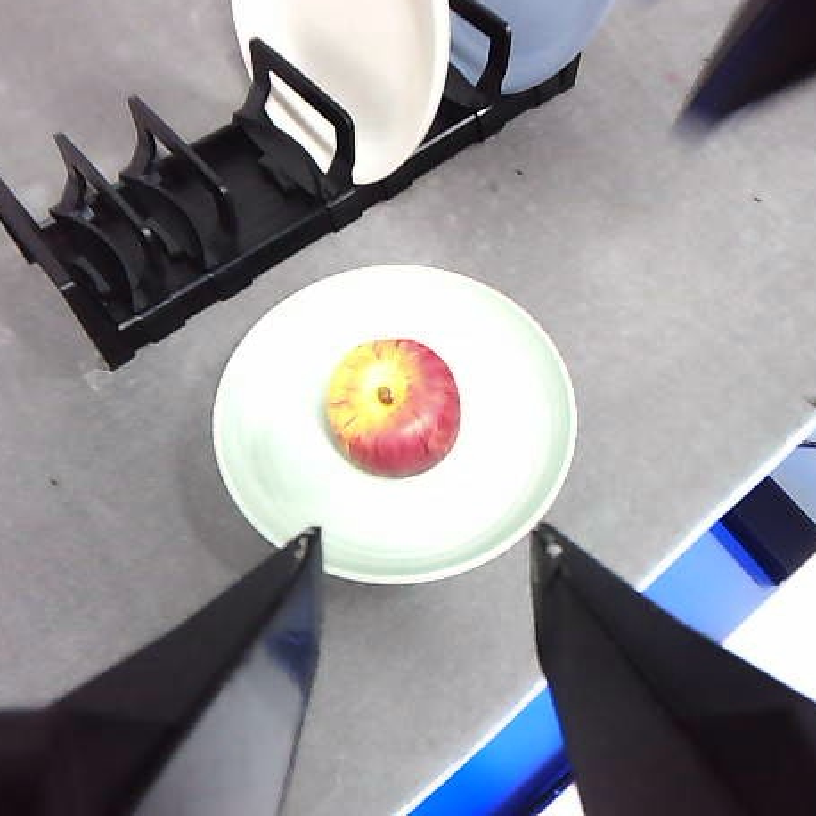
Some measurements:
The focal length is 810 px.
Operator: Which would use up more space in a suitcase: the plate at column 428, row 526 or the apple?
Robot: The plate.
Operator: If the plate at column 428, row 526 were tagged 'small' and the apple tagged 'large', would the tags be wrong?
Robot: Yes.
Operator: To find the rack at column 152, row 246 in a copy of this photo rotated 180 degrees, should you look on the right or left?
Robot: Right.
